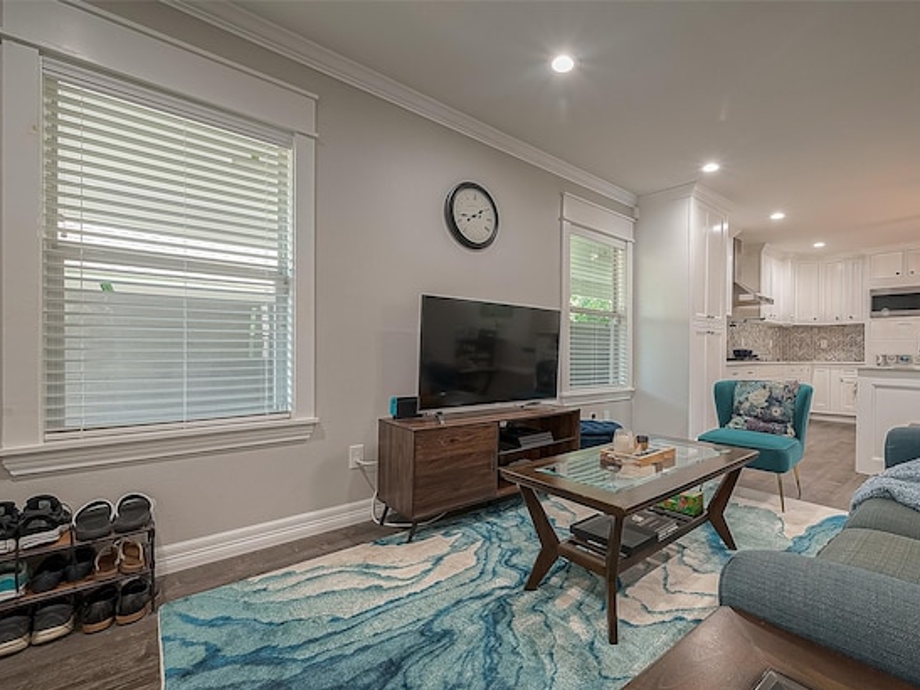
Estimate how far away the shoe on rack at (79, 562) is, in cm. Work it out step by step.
Opposite edges: (80, 547), (80, 581)
Physical size ≈ 12.8 cm
Apparent size = 581 − 547 = 34 px
Focal length ≈ 440 px
Distance from the camera = focal length × physical size / apparent size = 440 × 12.8 / 34 = 165.6 cm
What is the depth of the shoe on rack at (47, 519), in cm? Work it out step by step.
Opposite edges: (44, 494), (44, 546)
Physical size ≈ 18.9 cm
Apparent size = 546 − 494 = 52 px
Distance from the camera = focal length × physical size / apparent size = 440 × 18.9 / 52 = 159.9 cm
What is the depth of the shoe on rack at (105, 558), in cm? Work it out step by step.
Opposite edges: (108, 544), (108, 577)
Physical size ≈ 13.2 cm
Apparent size = 577 − 544 = 33 px
Distance from the camera = focal length × physical size / apparent size = 440 × 13.2 / 33 = 176.0 cm
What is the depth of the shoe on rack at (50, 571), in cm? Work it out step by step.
Opposite edges: (65, 555), (33, 593)
Physical size ≈ 18.3 cm
Apparent size = √((65 − 33)² + (593 − 555)²) = 50 px
Distance from the camera = focal length × physical size / apparent size = 440 × 18.3 / 50 = 161.0 cm
